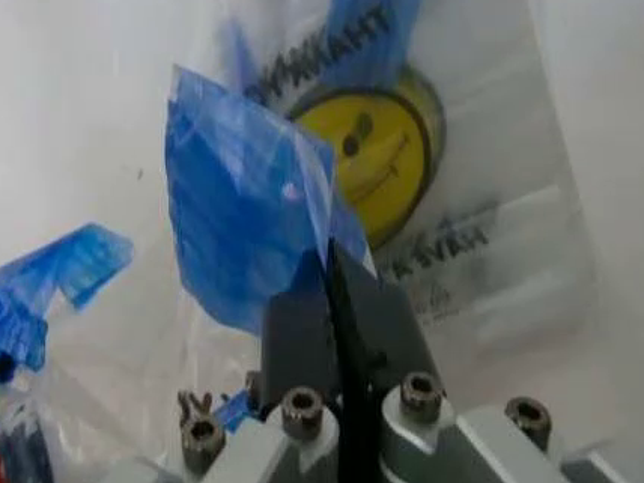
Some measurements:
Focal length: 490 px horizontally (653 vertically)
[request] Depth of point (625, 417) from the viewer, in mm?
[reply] 463 millimeters
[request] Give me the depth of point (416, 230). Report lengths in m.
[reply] 0.441 meters
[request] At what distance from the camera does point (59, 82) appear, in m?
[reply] 0.525 meters
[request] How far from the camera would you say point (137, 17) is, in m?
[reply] 0.473 meters
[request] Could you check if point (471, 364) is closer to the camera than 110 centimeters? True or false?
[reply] true
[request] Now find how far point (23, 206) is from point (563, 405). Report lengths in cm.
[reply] 65.0 centimeters
